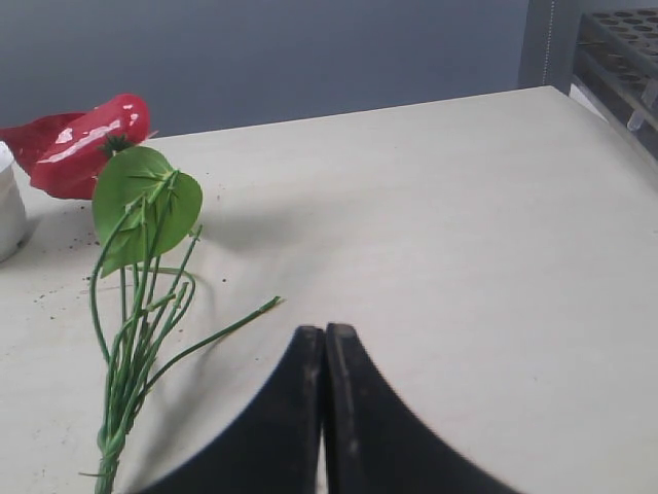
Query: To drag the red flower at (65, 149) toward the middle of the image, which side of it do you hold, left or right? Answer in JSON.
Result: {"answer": "right"}
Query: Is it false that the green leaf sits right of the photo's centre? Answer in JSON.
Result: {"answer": "yes"}
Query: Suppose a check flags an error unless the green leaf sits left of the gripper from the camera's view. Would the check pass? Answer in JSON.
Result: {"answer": "yes"}
